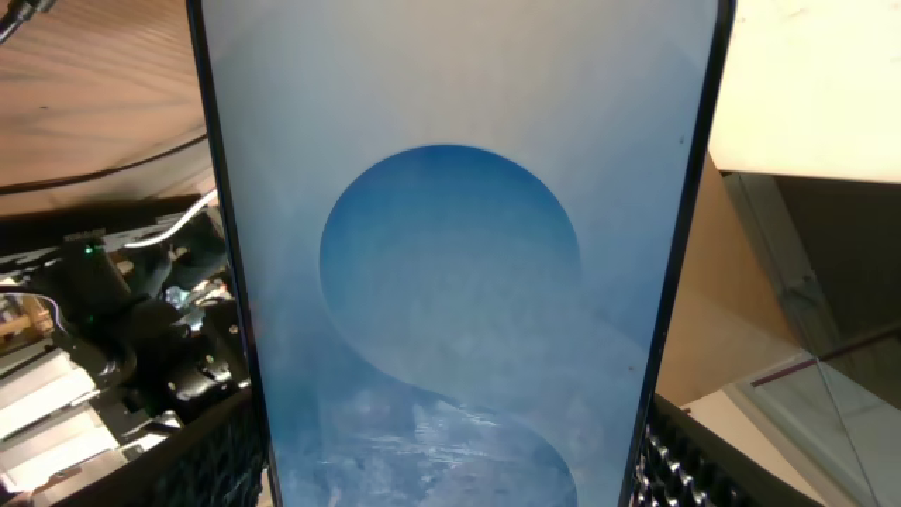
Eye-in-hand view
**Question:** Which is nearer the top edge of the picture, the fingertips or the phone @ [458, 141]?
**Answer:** the phone @ [458, 141]

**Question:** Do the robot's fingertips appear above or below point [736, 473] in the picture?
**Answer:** above

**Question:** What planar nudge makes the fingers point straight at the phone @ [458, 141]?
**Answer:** right by 0.002 m and up by 0.057 m

